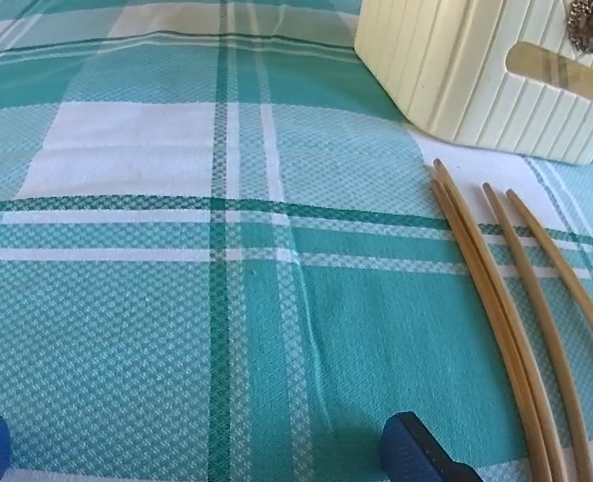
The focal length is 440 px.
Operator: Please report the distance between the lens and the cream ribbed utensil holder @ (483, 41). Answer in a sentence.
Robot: The depth of the cream ribbed utensil holder @ (483, 41) is 17.9 cm.
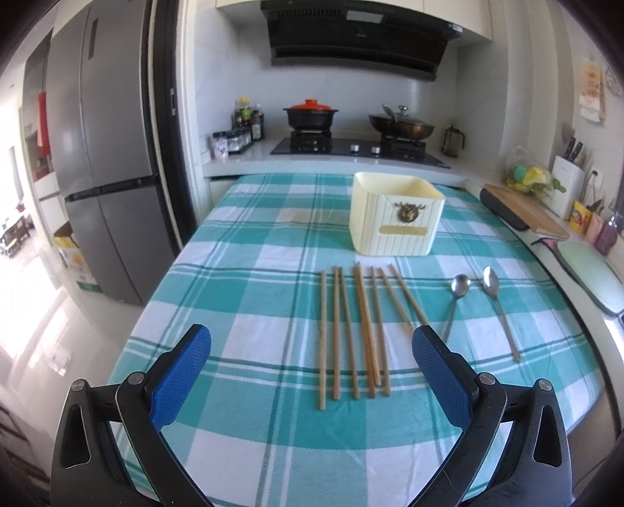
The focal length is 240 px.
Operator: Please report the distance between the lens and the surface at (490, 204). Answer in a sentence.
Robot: The depth of the surface at (490, 204) is 62.8 cm.
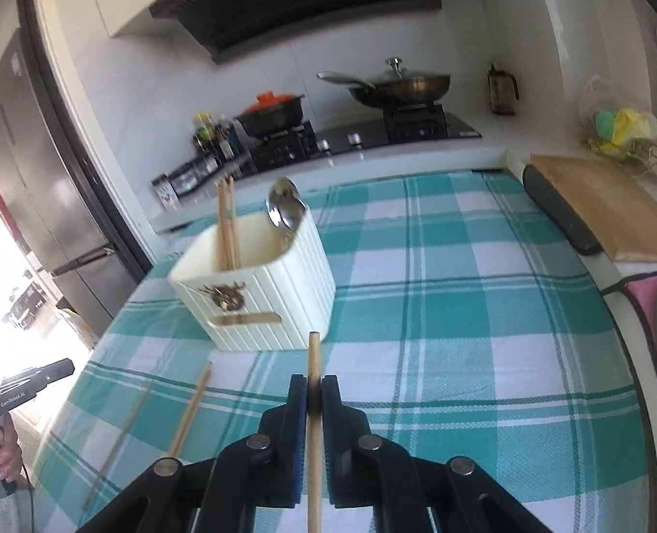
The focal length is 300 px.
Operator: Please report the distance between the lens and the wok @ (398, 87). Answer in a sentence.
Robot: The depth of the wok @ (398, 87) is 67.7 cm.
